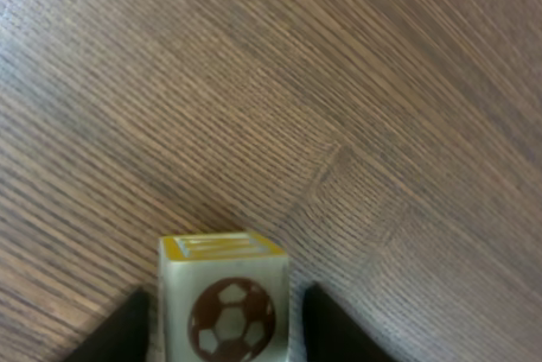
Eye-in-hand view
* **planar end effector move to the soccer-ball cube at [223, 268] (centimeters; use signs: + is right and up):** (-0.1, 1.2)
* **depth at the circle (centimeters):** 9.0
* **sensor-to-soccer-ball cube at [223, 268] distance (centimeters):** 9.0
